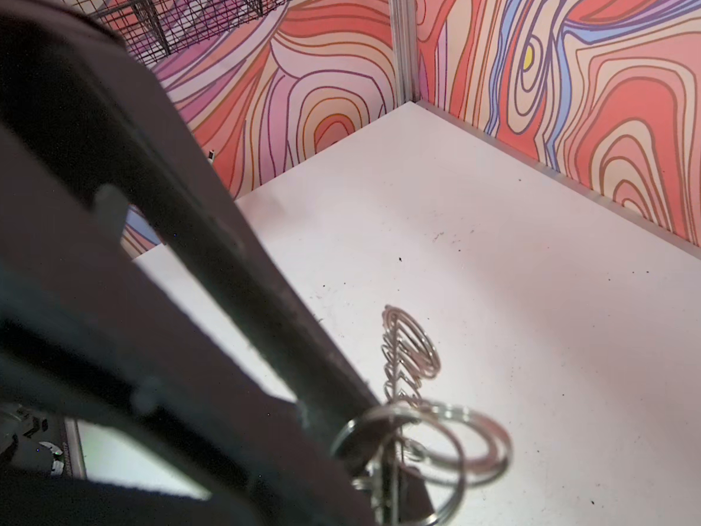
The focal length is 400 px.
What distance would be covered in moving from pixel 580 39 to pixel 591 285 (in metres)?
0.31

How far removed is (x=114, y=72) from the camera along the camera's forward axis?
0.07 m

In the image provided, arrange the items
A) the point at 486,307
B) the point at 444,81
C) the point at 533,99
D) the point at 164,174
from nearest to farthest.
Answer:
the point at 164,174 < the point at 486,307 < the point at 533,99 < the point at 444,81

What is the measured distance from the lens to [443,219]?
58.9cm

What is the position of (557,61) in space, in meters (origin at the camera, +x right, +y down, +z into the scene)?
(0.298, -0.271, 0.552)

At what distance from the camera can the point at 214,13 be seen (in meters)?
0.59

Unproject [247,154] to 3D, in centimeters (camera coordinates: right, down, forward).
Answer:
(-18.4, -18.3, 73.6)

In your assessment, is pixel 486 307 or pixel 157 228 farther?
pixel 486 307

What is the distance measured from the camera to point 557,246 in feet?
1.70

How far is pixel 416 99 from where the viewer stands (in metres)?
0.84

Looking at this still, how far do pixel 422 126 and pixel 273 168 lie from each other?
11.61 inches

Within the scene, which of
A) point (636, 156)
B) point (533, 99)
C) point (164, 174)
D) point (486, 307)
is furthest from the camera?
point (533, 99)

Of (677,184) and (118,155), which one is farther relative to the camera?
(677,184)

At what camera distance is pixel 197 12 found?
0.58 m

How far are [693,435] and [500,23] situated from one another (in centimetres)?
56.7

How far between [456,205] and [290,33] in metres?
0.39

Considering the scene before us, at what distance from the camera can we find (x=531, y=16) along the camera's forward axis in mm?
554

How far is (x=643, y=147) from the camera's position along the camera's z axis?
0.50m

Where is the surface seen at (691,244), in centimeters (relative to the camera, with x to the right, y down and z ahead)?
(45.4, -2.2, 49.5)

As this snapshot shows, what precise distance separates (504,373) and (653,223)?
1.065 ft

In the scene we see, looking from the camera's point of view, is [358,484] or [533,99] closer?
[358,484]

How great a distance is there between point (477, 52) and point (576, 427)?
1.858ft

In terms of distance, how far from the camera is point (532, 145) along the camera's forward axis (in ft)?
2.13
